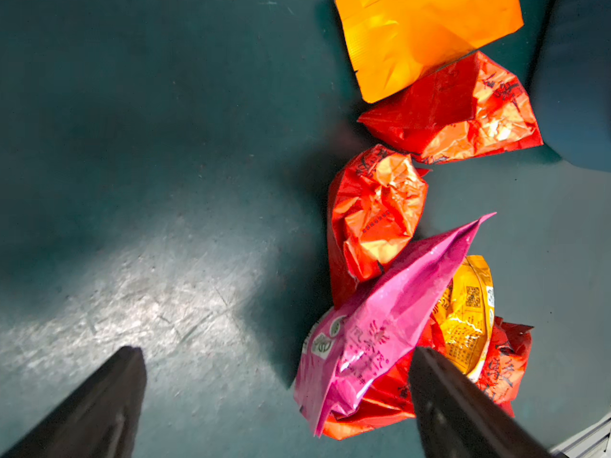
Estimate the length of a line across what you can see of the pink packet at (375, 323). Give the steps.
Actual size ≈ 12.0 cm
Endpoints: (300, 406), (464, 225)
Size in pixels = √((464 − 300)² + (406 − 225)²) = 244 px
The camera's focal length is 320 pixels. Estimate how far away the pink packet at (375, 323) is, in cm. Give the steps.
Distance = focal length × actual size / size in pixels = 320 × 12.0 / 244 = 15.7 cm
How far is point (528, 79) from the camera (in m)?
0.255
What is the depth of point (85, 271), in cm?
12.5
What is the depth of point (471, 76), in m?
0.150
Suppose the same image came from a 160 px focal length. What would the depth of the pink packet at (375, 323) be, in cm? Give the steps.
Distance = focal length × actual size / size in pixels = 160 × 12.0 / 244 = 7.9 cm
